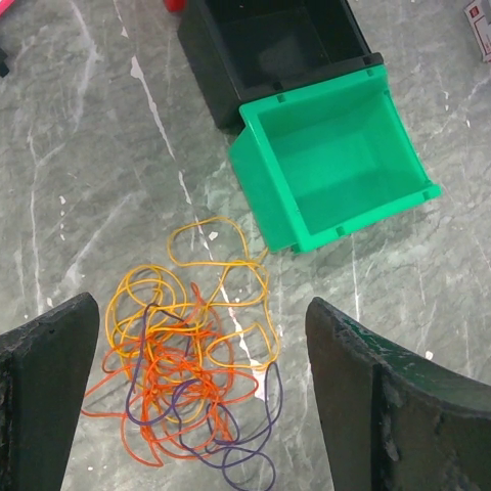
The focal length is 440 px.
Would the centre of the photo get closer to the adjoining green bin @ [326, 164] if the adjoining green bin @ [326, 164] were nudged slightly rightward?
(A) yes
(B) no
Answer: (B)
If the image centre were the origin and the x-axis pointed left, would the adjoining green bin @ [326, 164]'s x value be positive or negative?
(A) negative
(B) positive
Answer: (A)
